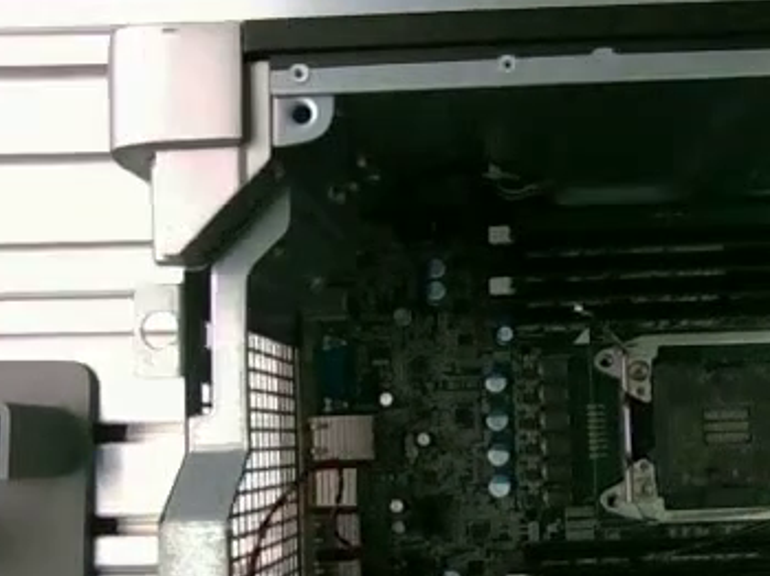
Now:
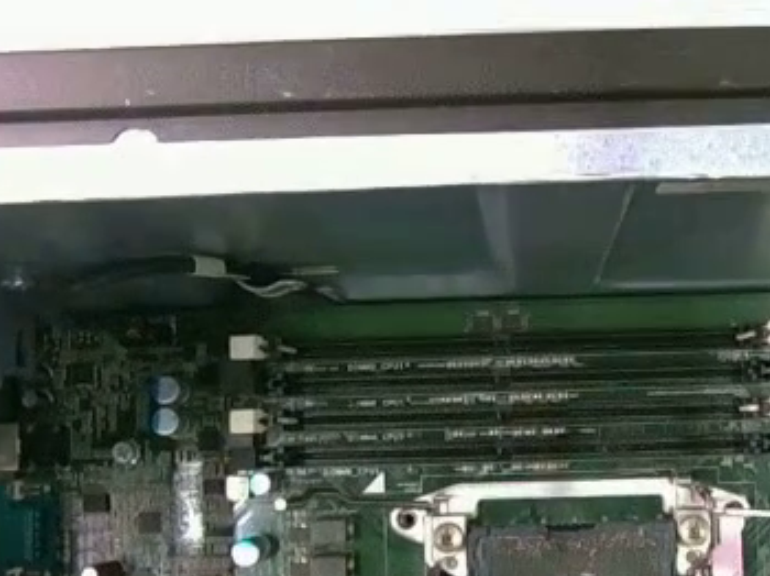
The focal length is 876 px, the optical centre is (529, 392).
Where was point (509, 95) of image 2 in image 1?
out of view
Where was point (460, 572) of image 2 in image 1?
[646, 397]
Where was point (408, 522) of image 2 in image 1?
[606, 363]
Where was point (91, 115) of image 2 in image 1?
[581, 39]
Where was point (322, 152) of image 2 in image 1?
[700, 58]
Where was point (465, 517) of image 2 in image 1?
[649, 357]
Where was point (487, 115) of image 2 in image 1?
out of view
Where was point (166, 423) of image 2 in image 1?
[436, 291]
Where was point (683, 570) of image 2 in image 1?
out of view
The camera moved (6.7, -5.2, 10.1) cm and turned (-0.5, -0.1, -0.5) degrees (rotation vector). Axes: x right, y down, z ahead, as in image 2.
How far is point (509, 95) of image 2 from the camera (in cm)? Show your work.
Match in image 1: out of view, so can't triangulate
Depth: about 10.5 cm
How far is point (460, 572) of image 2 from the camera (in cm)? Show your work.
Match in image 1: (646, 397)
Lens distortion: small
Without the rotation = (646, 397) rotated by (0.5, 0.1, 0.5) degrees = (648, 390)
Disparity in x = 648 - 460 = 188 px
Pixels from centre = 648 - 529 = 119 px
Depth = (focal length * move right - pixels from centre * move ahead) / disparity = (876 * 6.7 - 119 * 10.1) / 188 = (5869.2 - 1201.9) / 188 = 4667.3 / 188 = 24.8 cm
